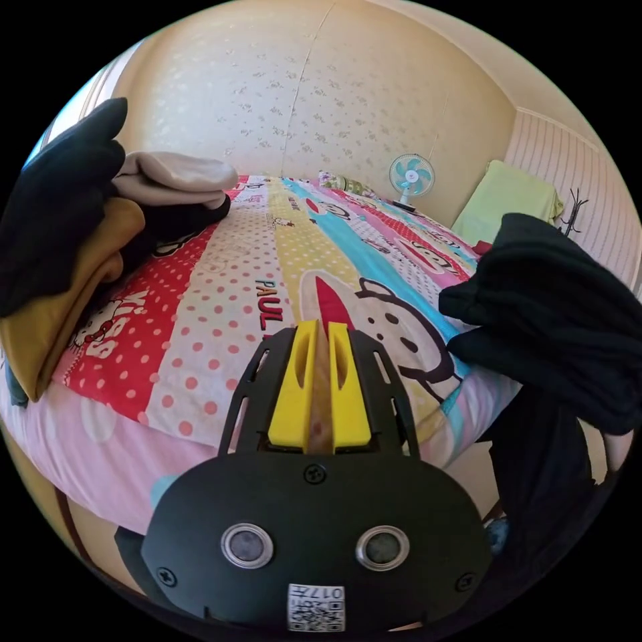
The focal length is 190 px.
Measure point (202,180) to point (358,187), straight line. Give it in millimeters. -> 1380 mm
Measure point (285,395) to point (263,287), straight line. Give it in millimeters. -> 158 mm
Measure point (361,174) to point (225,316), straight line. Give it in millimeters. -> 1759 mm
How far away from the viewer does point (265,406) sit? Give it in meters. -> 0.071 m
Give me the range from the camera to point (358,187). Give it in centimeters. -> 121.1 cm
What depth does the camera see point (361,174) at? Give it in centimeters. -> 128.2 cm
